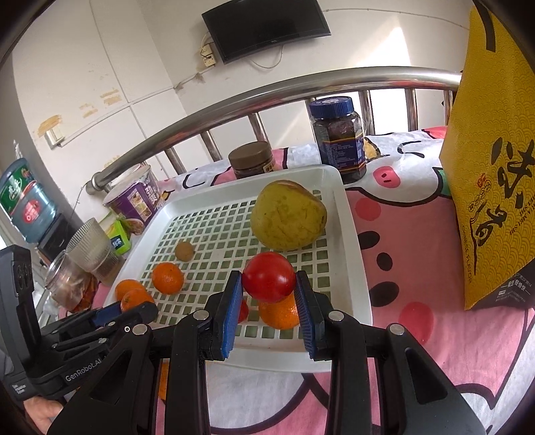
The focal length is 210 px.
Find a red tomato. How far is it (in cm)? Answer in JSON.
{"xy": [268, 277], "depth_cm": 10.6}
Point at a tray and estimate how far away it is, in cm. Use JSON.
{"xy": [210, 218], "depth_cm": 30.8}
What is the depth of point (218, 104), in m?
0.438
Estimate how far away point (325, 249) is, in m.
0.200
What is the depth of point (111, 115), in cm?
76.8
